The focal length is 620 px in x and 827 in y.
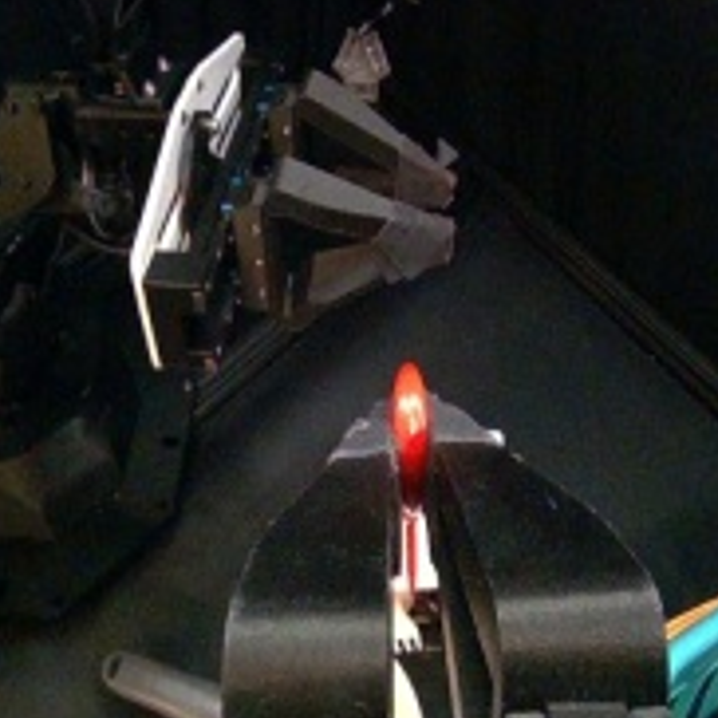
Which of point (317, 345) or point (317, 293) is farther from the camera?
point (317, 345)

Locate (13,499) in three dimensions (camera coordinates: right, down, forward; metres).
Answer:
(-0.216, 0.066, 0.391)

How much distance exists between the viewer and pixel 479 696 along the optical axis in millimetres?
103

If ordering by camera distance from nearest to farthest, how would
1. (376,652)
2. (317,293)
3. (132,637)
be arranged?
(376,652) → (317,293) → (132,637)

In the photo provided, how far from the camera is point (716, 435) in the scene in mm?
478

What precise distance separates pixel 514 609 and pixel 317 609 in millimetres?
23

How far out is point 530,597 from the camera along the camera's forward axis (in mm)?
73

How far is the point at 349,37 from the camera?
0.643 m

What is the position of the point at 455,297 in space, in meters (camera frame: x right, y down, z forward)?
(0.087, -0.041, 0.553)

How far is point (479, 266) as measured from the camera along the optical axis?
57.2 centimetres

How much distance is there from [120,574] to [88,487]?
0.052 m

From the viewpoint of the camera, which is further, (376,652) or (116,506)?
(116,506)

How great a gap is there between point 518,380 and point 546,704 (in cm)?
45.3

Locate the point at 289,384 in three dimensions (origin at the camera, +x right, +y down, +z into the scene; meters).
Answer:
(-0.056, 0.016, 0.509)

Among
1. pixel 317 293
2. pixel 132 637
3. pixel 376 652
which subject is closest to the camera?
pixel 376 652

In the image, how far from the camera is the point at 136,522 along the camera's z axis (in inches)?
17.05

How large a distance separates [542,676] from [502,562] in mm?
12

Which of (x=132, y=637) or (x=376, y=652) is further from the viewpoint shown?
(x=132, y=637)

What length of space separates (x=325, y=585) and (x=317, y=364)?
1.452ft

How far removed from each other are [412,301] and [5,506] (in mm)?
331

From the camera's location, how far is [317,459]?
478mm

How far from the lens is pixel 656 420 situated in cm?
48.8

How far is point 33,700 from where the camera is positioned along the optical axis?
39.5cm
